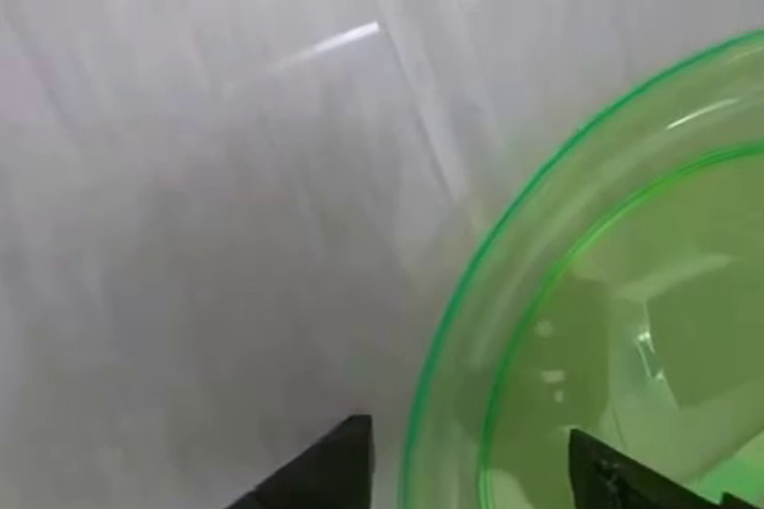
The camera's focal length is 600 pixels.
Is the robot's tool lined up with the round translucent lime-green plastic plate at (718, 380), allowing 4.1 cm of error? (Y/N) N.
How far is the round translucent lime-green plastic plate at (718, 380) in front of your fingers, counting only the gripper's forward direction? 1.7 cm.
